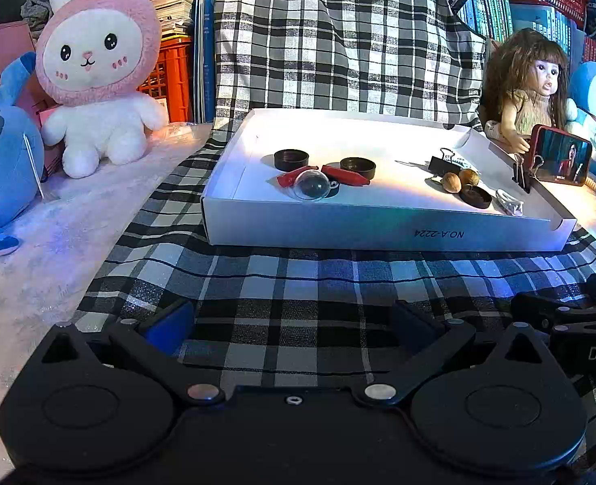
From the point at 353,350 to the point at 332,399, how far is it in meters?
0.082

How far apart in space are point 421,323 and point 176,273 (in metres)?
0.135

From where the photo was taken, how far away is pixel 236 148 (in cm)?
25.7

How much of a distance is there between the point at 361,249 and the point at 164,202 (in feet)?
0.525

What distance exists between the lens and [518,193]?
0.253m

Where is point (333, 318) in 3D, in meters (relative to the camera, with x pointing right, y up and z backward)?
(0.018, -0.039, -0.152)

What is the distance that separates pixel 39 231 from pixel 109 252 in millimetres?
105

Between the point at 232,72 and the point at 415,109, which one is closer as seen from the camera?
the point at 232,72

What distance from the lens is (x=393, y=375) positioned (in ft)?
0.218

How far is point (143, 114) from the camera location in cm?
32.5

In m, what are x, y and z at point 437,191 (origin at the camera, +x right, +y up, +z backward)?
(0.130, 0.047, -0.258)

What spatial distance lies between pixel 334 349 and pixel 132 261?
0.425ft

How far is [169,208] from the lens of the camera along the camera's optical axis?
225mm

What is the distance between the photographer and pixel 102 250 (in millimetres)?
188

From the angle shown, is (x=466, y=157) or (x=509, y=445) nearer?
(x=509, y=445)

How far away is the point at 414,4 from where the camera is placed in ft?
1.024

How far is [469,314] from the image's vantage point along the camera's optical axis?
14.8 cm

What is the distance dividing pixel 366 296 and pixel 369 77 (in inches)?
12.71

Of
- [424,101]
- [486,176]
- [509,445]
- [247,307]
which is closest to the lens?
[509,445]

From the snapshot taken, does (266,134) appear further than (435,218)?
Yes

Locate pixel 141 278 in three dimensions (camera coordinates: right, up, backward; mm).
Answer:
(-90, -21, -157)

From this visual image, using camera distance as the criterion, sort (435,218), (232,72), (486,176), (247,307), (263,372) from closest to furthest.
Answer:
(263,372), (247,307), (435,218), (486,176), (232,72)

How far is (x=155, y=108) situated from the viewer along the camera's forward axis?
1.094 feet
